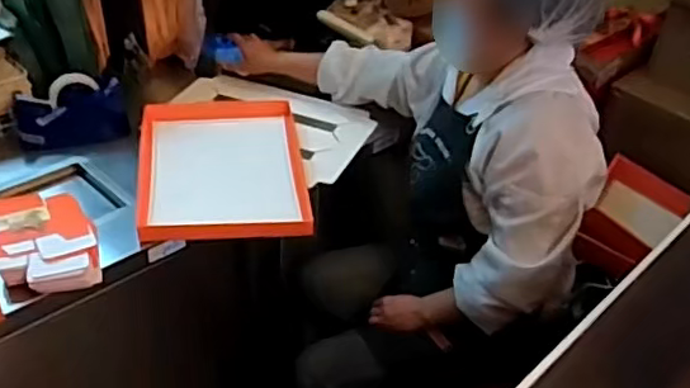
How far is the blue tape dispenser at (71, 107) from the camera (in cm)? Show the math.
Edges: (13, 120), (126, 101)
Physical span: about 22.9 cm
Span in pixels = sqrt((126 - 13)^2 + (120 - 101)^2) = 115 px
Focal length: about 730 px
Depth = focal length * physical span / span in pixels = 730 * 22.9 / 115 = 145.4 cm
